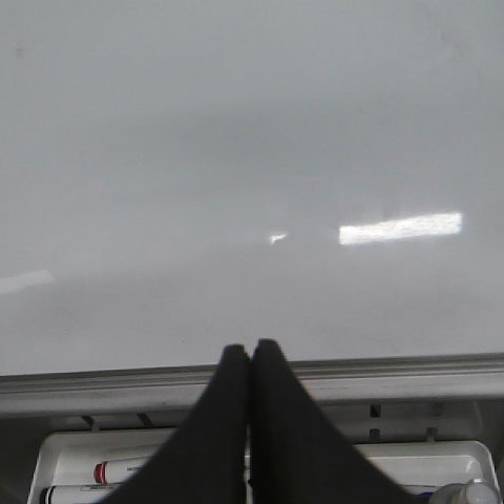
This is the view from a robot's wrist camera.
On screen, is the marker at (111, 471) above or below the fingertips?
below
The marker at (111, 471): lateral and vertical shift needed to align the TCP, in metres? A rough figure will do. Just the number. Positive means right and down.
[-0.10, 0.20]
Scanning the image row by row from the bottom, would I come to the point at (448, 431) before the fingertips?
yes
